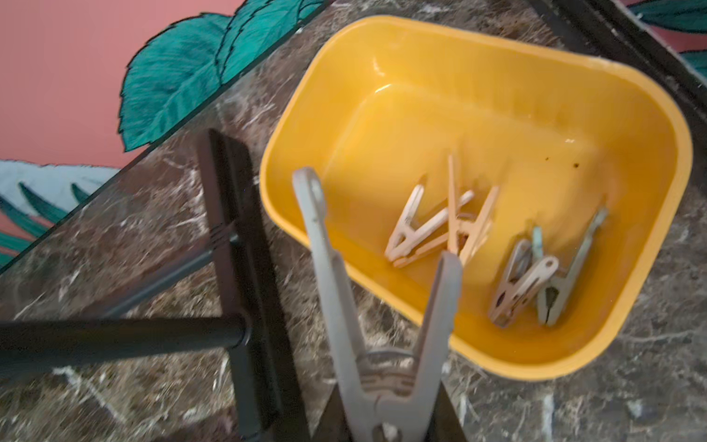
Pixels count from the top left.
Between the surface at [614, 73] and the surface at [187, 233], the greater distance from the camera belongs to the surface at [187, 233].
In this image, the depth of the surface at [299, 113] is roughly 255mm.
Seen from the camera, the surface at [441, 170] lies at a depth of 246mm.
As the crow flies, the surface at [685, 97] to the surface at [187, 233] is 471mm.
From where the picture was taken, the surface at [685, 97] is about 213mm away.
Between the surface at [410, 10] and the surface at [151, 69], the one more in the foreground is the surface at [410, 10].
